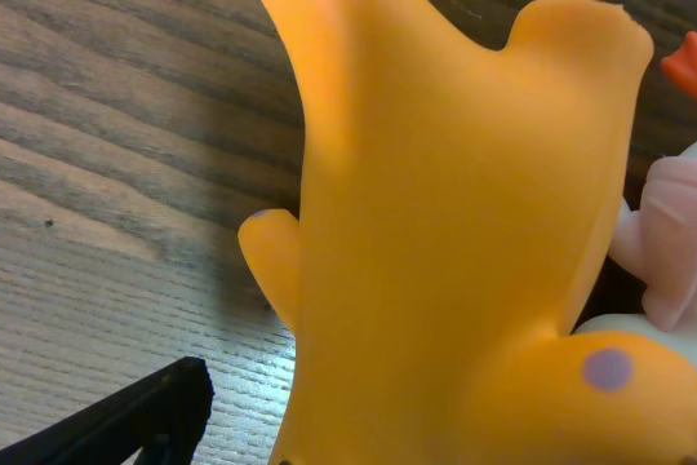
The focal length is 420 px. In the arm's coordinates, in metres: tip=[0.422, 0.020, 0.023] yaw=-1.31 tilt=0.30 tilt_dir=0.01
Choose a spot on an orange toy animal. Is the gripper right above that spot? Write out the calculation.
Orange toy animal: at (426, 277)
Where the gripper would land: (397, 382)
Gap right in the image ≈ 0.004 m
Gap up in the image ≈ 0.030 m
Image right, in the arm's axes = (cos(yaw), sin(yaw)) = (cos(-1.31), sin(-1.31)) = (0.258, -0.966)
Image up, in the arm's axes = (-sin(yaw), cos(yaw)) = (0.966, 0.258)
Move = gap right × image right + gap up × image up = 0.004 × (0.258, -0.966) + 0.030 × (0.966, 0.258) = (0.030, 0.004) m
Target = tip + move = (0.422, 0.020) + (0.030, 0.004) = (0.452, 0.024) m
Distance to move = √(0.030² + 0.004²) = 0.030 m
Lined up (within 0.02 m)? 0.030 ≥ 0.02, so no
